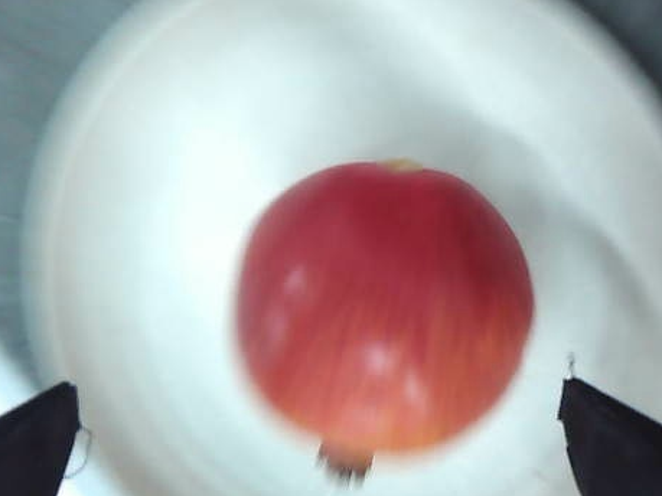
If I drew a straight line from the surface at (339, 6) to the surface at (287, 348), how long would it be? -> ~0.098 m.
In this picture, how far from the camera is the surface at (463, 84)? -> ~0.183 m.
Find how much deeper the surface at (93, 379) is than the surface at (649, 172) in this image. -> ~0.050 m.
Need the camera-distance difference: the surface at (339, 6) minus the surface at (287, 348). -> ~0.037 m.
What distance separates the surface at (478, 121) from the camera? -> ~0.188 m.
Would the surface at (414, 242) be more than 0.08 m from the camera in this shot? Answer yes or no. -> Yes.
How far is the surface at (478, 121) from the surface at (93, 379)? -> ~0.152 m.
